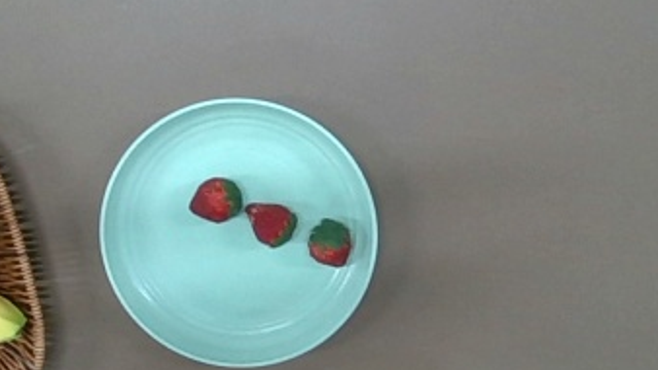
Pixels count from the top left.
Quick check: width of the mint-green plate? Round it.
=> Best guess: 8 inches.
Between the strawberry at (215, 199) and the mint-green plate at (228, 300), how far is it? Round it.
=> Roughly 3 inches in a straight line.
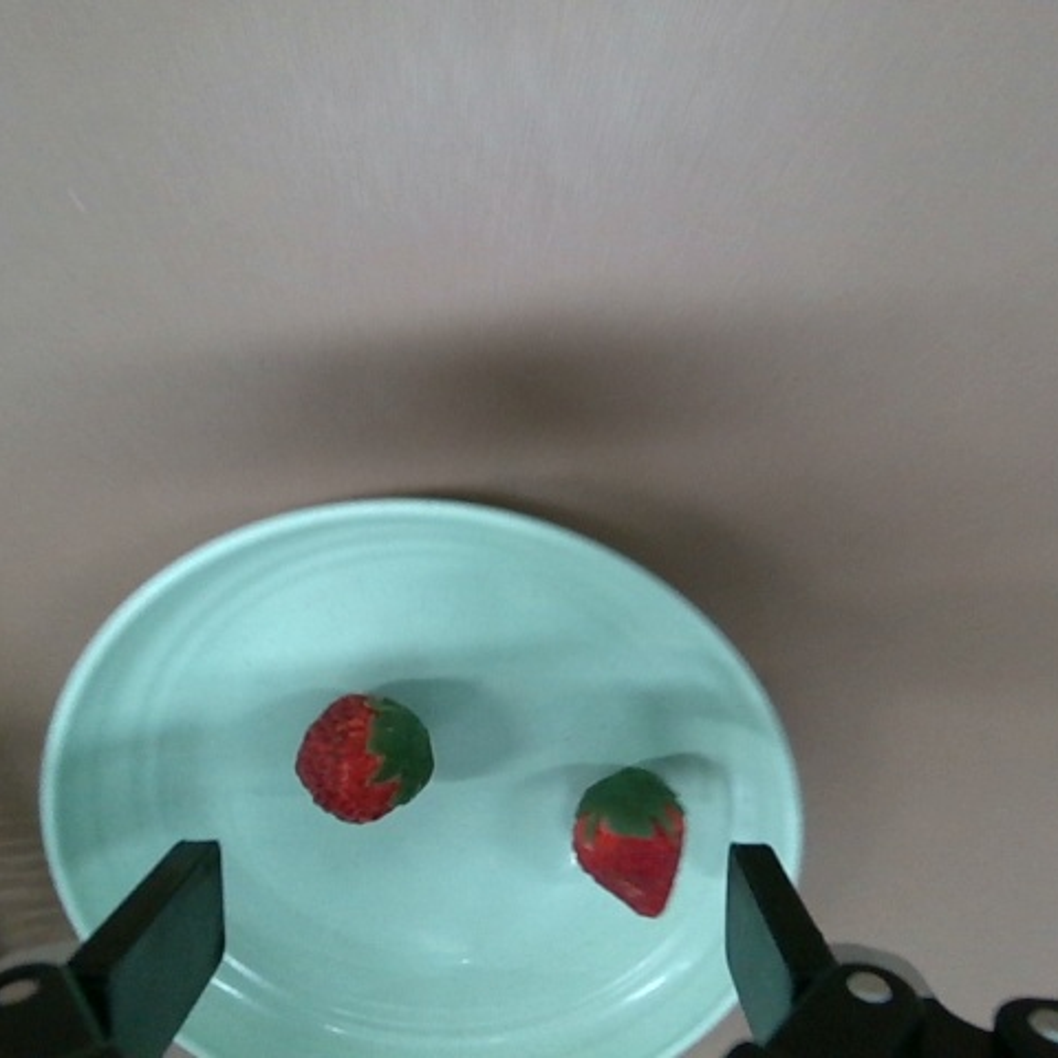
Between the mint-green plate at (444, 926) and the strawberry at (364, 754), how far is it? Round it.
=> Roughly 3 inches in a straight line.
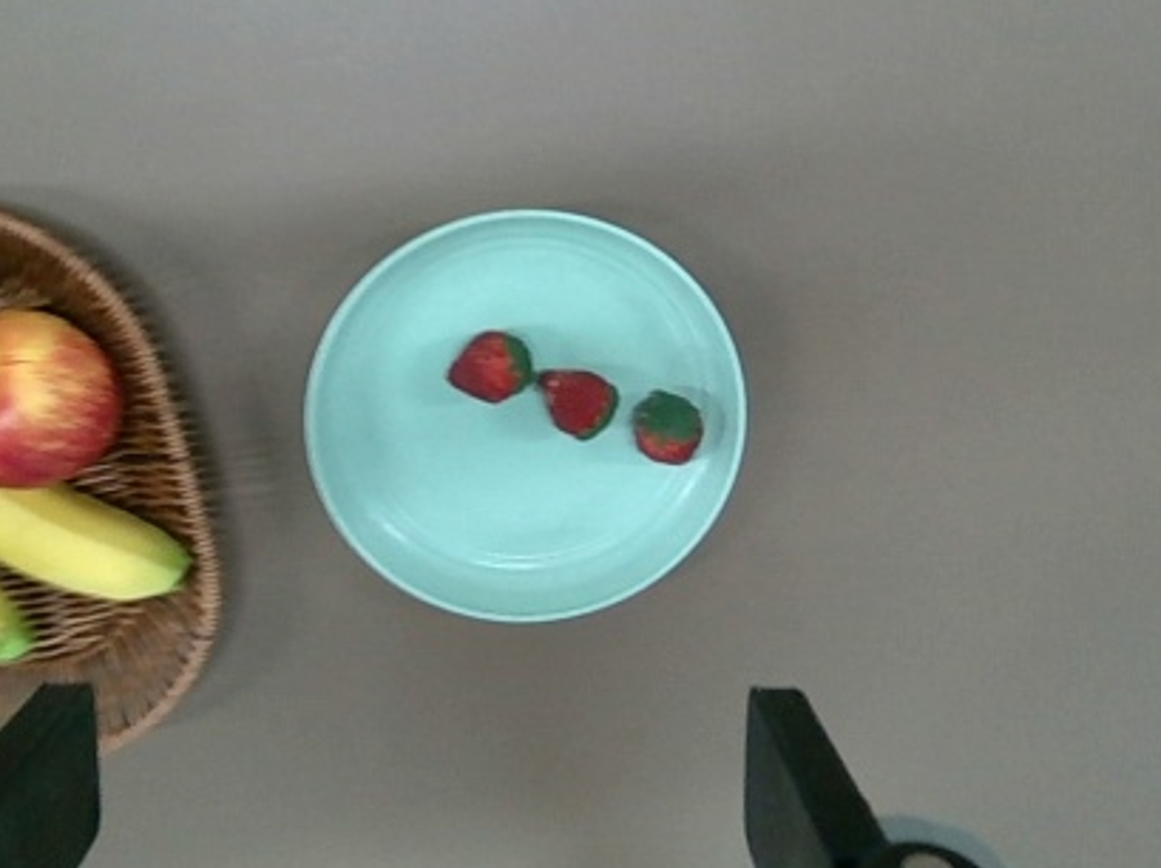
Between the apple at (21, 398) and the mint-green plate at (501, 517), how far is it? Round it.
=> Roughly 9 inches in a straight line.
